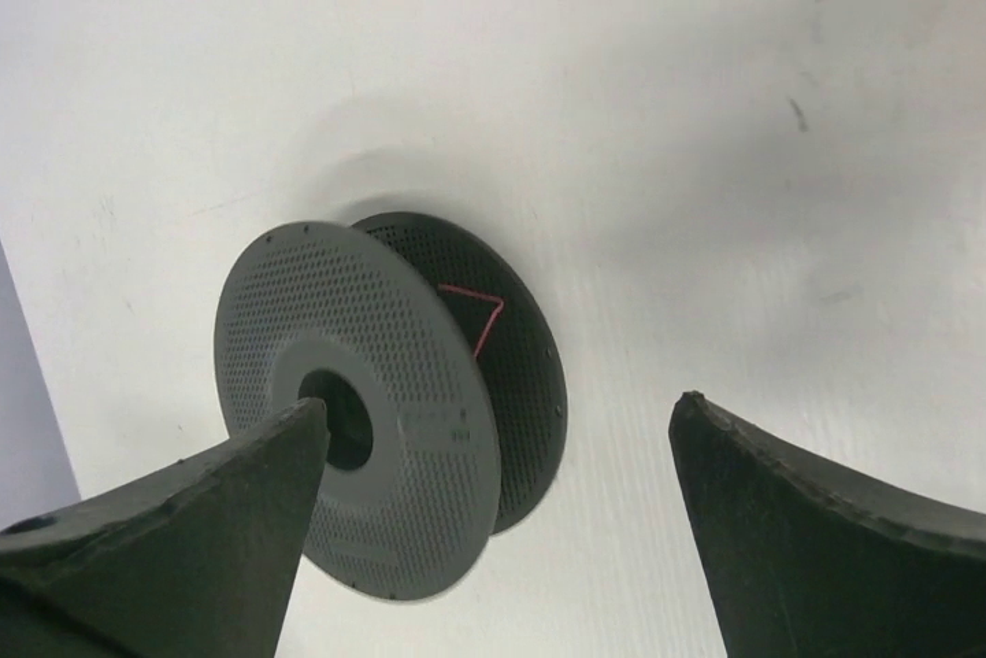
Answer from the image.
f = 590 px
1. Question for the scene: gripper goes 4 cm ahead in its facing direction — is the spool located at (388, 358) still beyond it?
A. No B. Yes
B.
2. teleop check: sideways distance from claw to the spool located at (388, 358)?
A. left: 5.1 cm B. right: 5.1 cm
A.
